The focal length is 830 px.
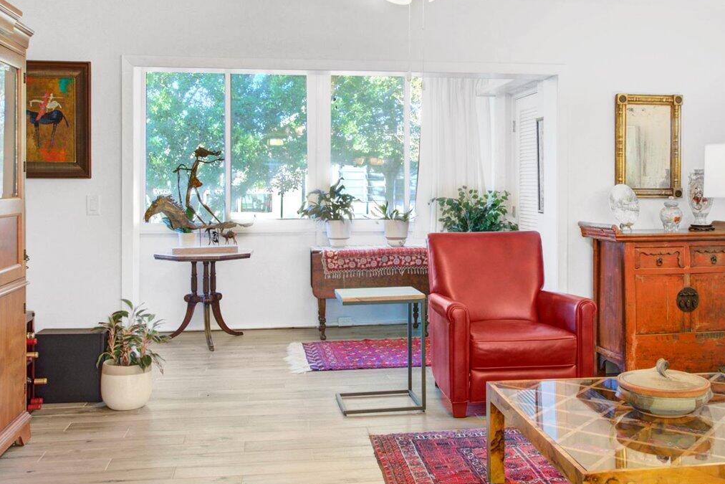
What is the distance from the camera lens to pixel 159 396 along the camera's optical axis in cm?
476

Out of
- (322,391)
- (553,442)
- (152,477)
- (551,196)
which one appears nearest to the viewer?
(553,442)

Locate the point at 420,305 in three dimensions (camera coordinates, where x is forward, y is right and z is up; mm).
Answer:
(5210, 375, -395)

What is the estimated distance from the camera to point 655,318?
4937mm

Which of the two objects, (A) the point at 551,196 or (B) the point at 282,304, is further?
(B) the point at 282,304

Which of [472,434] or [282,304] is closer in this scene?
[472,434]

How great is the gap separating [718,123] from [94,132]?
166 inches

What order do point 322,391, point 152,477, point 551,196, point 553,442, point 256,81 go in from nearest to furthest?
point 553,442 < point 152,477 < point 322,391 < point 551,196 < point 256,81

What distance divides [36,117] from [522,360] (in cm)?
339

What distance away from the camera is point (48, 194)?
5399 millimetres

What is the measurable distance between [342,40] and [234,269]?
2542 mm

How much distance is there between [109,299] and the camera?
5.46 m

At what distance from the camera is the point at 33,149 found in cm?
537

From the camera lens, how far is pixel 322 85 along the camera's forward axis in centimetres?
733

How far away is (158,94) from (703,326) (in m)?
4.76

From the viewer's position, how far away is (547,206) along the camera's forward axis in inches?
250

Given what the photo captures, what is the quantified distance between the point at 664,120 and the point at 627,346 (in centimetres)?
172

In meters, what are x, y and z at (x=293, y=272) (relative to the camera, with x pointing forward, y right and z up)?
(7.27, -0.58, -0.25)

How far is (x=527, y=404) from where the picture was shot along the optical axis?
291 centimetres

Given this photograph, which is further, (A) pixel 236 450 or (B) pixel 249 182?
(B) pixel 249 182

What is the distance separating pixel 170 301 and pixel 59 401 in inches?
98.7

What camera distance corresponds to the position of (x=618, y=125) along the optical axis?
5583 mm

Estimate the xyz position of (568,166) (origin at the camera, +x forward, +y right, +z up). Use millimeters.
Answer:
(5586, 1427, 522)
